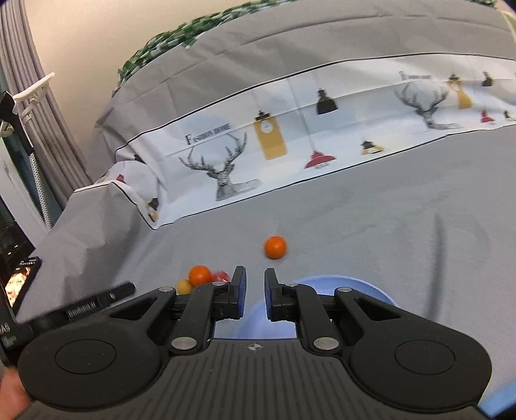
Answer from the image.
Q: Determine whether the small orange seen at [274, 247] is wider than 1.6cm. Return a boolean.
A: True
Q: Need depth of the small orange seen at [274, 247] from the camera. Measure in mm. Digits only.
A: 381
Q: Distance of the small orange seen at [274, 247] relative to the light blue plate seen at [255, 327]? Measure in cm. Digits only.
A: 13.9
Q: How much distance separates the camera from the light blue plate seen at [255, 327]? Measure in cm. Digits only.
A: 27.8
